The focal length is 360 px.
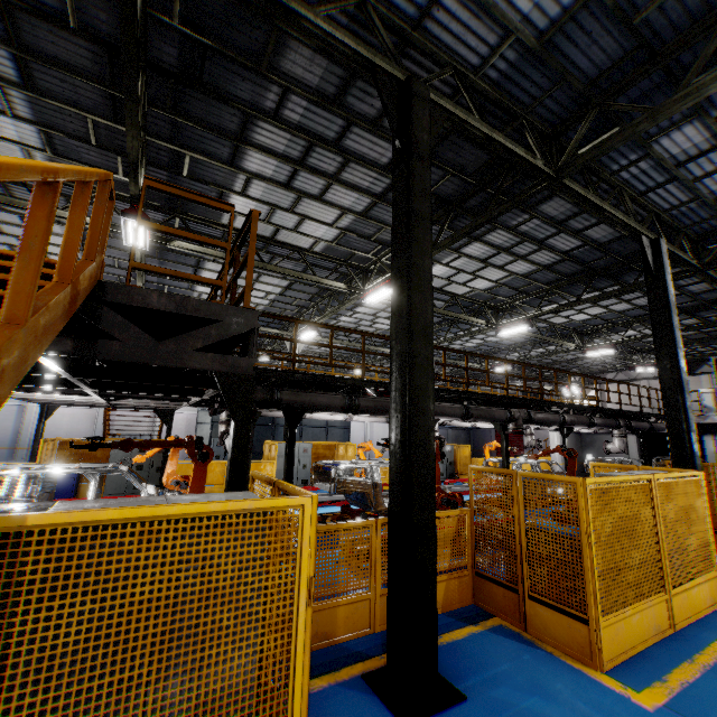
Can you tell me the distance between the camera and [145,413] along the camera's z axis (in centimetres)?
2900

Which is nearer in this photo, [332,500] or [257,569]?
[257,569]

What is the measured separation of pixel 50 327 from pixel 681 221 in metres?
14.8

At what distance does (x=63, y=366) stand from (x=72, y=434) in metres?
28.6

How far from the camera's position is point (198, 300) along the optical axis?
4082 millimetres

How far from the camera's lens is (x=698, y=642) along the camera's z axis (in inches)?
200

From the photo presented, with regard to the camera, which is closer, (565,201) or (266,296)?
(565,201)

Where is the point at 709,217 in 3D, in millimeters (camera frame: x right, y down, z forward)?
(10180, -4075, 10391)

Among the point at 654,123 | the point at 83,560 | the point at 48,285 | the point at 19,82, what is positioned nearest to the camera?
the point at 83,560

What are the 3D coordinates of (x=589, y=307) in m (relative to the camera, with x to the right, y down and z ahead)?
(11.35, -2.50, 17.59)

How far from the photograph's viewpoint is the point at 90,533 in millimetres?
2166

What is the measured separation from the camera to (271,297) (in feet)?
58.0

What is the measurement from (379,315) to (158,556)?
59.2 feet

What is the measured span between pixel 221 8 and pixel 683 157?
1002 centimetres

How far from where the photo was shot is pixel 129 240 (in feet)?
32.1

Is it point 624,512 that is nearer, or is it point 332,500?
point 624,512

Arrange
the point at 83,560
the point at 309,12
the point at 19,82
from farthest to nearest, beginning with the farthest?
the point at 19,82
the point at 309,12
the point at 83,560

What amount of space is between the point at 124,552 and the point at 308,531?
4.00 feet

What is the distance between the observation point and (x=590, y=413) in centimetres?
1533

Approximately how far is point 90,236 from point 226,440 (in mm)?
5275

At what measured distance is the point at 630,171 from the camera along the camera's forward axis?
874 centimetres

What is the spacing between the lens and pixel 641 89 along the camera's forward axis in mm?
6680

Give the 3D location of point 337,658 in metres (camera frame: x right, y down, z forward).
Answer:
(-0.26, 3.74, 4.48)
